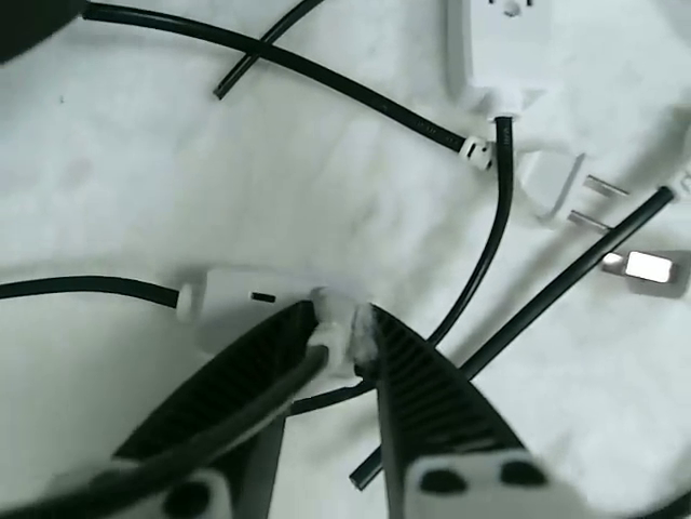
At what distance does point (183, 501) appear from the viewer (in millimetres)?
73

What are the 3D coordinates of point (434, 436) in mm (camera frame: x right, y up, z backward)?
(14, -32, -88)

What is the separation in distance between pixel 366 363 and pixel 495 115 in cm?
8.9

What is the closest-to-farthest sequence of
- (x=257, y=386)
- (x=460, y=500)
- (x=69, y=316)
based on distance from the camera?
1. (x=460, y=500)
2. (x=257, y=386)
3. (x=69, y=316)

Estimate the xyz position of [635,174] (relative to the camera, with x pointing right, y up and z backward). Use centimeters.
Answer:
(9.1, 2.8, -15.8)

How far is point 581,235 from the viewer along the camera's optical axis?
15.5 centimetres

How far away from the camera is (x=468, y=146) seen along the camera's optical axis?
0.155 m

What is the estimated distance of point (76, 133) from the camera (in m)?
0.158

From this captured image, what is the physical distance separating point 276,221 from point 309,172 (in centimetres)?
1.9

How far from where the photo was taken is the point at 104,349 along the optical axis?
0.150m

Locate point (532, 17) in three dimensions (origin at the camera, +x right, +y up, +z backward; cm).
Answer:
(5.3, 7.2, -14.5)

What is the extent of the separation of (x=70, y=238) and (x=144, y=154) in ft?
0.115

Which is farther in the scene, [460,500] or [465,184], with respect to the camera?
[465,184]

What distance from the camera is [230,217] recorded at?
0.155 meters

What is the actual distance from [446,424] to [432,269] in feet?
0.226

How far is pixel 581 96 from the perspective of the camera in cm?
16.1

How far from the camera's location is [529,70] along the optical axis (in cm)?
14.6

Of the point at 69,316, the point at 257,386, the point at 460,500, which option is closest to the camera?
the point at 460,500

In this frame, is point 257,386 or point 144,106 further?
point 144,106

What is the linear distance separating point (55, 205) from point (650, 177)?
0.627 feet

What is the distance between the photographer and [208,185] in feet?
0.514

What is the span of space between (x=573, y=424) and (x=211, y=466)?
0.114 meters
